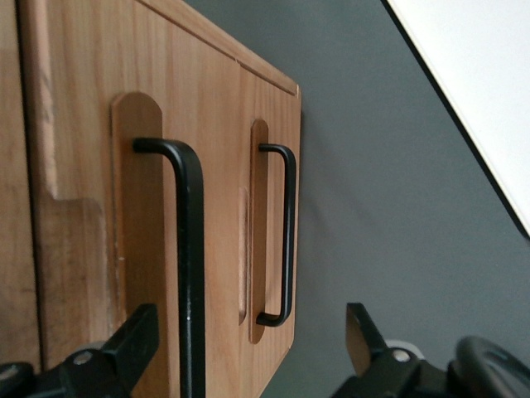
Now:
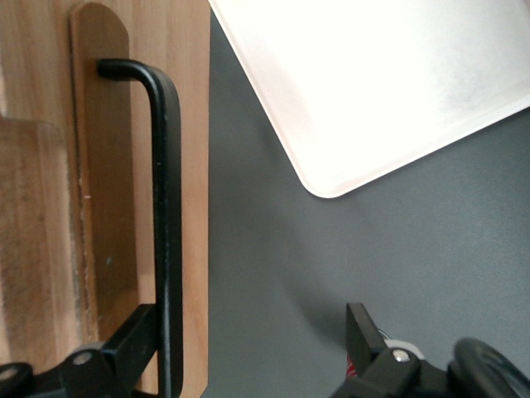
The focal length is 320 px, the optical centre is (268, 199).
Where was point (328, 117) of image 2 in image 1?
out of view
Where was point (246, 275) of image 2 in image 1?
[435, 339]
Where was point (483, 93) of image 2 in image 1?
out of view
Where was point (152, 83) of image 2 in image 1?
moved
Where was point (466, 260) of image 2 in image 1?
out of view
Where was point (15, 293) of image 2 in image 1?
moved
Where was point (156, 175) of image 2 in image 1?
moved
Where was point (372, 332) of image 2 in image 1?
on the gripper
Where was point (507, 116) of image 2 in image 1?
out of view
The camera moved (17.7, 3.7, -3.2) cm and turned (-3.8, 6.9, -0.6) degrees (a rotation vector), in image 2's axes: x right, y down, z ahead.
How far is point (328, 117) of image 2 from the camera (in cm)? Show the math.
In image 1: out of view, so can't triangulate
Depth ≈ 36.2 cm
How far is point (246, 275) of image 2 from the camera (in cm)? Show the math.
In image 1: (435, 339)
Lens distortion: small
Without the rotation = (435, 339) rotated by (3.8, -6.9, 0.6) degrees = (384, 309)
Disparity in x = 384 − 246 = 138 px
Pixels from centre = 384 − 268 = 116 px
Depth = (focal length × move right − pixels from centre × move ahead) / disparity = (320 × 17.7 − 116 × (-3.2)) / 138 = (5664 − (-371.2)) / 138 = 6035.2 / 138 = 43.7 cm
